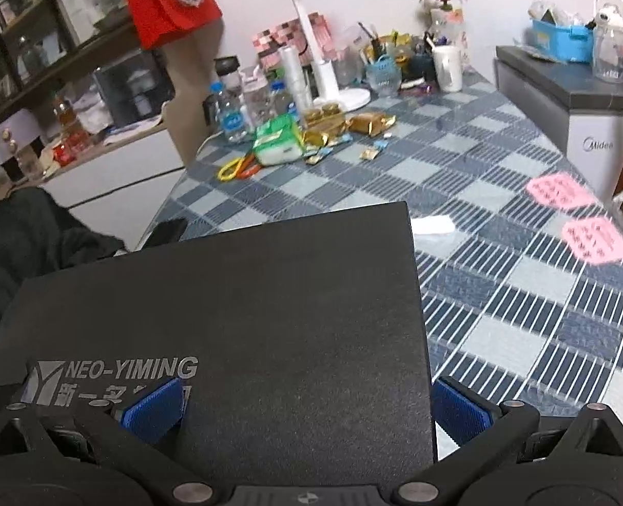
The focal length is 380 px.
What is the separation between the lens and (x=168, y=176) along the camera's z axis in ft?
3.96

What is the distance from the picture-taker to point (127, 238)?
1400 millimetres

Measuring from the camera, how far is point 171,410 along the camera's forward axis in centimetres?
11.6

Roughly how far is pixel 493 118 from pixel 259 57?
2.573 feet

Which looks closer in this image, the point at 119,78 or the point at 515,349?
the point at 515,349

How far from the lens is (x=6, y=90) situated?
1.17m

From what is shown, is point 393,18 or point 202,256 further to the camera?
point 393,18

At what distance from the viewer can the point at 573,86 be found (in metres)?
0.75

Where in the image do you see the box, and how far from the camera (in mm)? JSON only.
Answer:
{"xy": [248, 305], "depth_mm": 154}

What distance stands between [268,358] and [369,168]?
0.66m

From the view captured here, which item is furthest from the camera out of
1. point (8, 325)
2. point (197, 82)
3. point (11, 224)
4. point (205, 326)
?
point (197, 82)

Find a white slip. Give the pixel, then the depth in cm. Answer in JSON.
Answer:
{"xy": [432, 226], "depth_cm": 57.0}

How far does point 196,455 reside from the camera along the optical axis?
11.6 cm

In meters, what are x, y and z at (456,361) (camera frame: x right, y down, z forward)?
(0.161, 0.117, 0.390)

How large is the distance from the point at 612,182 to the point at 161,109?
1.37m

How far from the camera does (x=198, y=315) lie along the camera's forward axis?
15.8cm

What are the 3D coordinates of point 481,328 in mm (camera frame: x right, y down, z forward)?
(199, 85, 412)

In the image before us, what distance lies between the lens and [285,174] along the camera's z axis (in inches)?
32.31

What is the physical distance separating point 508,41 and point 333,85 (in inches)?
28.77
